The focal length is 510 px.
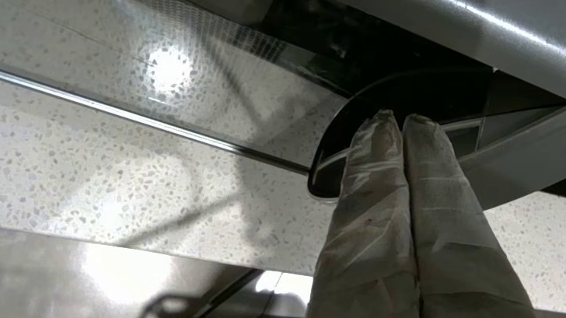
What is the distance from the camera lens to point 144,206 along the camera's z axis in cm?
35.9

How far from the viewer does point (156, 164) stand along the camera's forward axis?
0.36m

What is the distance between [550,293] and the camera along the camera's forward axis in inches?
15.87

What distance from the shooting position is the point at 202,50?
37.4cm

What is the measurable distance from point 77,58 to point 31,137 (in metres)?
0.06

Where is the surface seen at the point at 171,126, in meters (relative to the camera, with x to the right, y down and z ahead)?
(-0.076, -0.023, 0.366)

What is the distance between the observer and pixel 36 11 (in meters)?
0.36

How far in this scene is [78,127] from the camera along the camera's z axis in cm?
35.7

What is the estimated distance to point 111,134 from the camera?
360 mm

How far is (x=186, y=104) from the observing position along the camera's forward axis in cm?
36.9

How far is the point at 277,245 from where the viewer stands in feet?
1.22

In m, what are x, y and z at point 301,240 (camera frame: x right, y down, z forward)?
(0.015, 0.060, 0.374)

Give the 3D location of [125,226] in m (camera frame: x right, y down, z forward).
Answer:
(-0.104, 0.046, 0.356)

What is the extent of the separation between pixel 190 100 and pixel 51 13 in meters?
0.11

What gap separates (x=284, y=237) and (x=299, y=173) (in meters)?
0.05

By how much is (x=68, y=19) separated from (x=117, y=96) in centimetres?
6.0

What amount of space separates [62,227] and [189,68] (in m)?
0.14

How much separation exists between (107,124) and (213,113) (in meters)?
0.07
